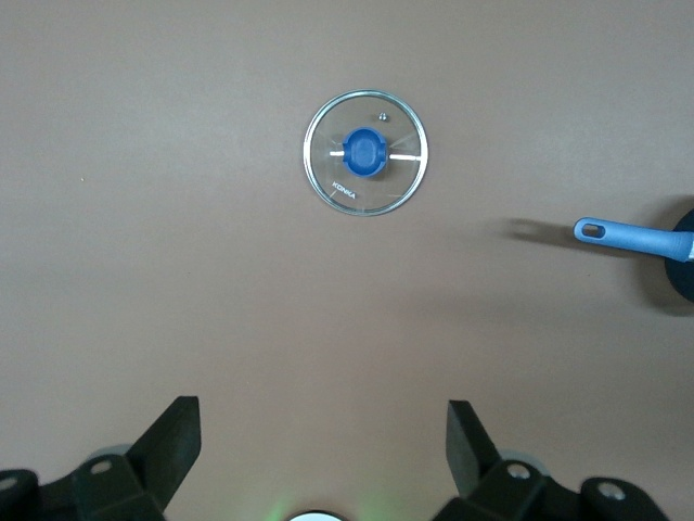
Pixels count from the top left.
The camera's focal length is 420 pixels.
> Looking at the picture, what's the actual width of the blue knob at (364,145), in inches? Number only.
2.1
